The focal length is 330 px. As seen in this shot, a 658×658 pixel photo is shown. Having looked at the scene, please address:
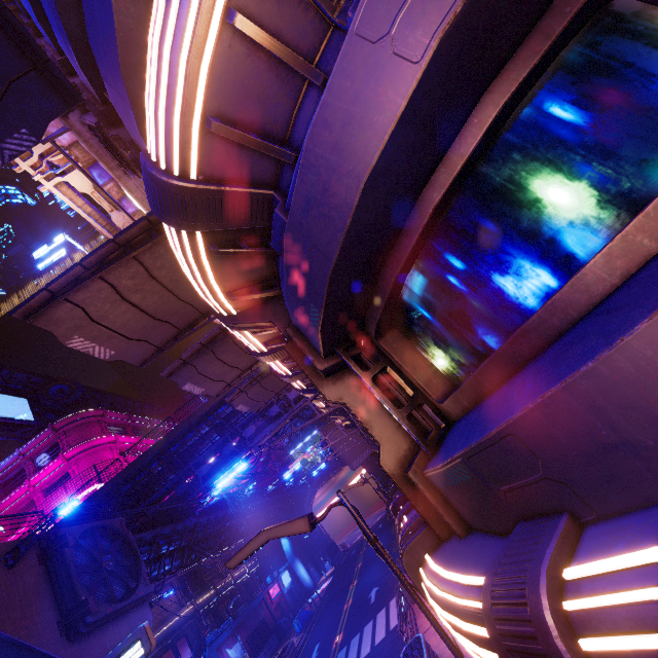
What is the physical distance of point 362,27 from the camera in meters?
2.07

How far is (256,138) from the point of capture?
2.99 meters

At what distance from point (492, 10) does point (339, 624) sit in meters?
32.9

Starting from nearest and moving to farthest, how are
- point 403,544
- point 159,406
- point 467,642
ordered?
point 467,642 < point 403,544 < point 159,406

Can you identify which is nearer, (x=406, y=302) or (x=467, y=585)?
(x=467, y=585)

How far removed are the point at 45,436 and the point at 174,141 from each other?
183ft

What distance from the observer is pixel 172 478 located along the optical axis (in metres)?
29.2

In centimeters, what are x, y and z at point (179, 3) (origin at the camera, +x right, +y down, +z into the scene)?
(-111, -241, 244)

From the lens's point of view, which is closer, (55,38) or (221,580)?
(55,38)

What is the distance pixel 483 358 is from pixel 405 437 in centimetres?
161

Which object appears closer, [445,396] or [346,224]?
[346,224]

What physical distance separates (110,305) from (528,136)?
9104mm

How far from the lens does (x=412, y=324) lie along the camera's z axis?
3457 mm

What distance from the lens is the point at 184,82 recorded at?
2693mm

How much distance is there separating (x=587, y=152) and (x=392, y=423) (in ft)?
10.4

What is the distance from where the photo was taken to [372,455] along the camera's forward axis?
1315 inches

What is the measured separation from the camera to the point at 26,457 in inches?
1674

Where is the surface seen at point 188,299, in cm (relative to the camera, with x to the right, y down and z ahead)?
(-417, -87, 977)

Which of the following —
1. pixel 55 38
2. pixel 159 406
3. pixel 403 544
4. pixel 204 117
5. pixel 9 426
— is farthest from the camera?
pixel 159 406

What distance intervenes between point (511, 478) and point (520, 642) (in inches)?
32.3

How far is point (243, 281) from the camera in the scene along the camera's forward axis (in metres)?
4.55

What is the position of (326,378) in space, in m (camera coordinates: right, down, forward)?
(-0.03, 0.67, 4.41)

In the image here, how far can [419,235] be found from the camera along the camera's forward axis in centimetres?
267
